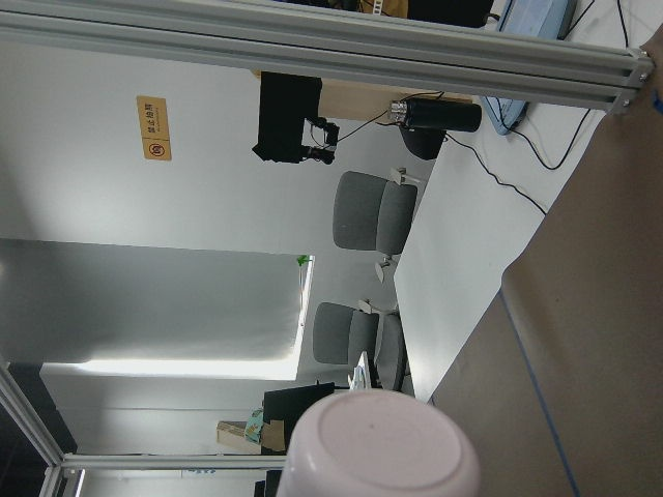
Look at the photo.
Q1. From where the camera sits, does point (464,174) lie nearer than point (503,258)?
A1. Nope.

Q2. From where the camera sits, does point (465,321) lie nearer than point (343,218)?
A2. Yep.

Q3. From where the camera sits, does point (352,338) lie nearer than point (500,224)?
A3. Nope.

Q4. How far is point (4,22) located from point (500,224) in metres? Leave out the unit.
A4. 0.93

